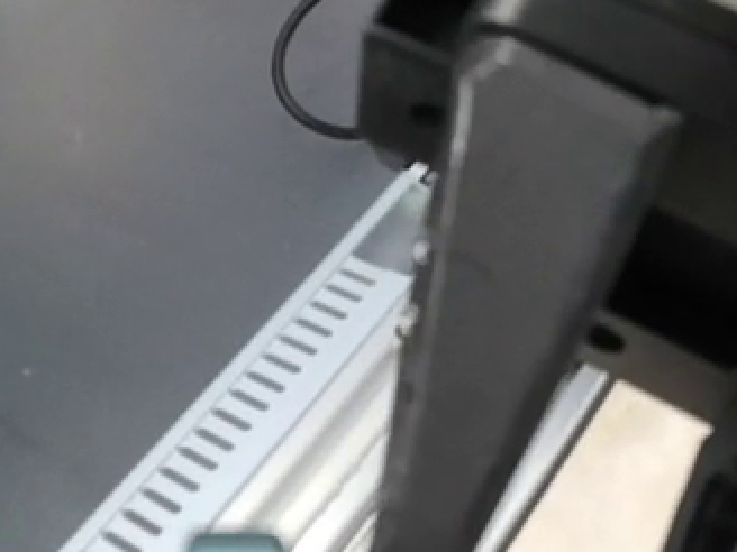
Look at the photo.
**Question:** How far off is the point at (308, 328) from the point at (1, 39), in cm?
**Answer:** Roughly 28.1 cm.

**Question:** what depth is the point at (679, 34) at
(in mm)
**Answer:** Approximately 103 mm.

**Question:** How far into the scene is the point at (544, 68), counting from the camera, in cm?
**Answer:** It's about 10.4 cm away.

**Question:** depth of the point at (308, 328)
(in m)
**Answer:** About 0.451 m from the camera.

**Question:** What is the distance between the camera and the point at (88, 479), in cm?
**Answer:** Looks like 40.7 cm.

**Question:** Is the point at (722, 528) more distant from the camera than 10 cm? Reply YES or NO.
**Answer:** YES

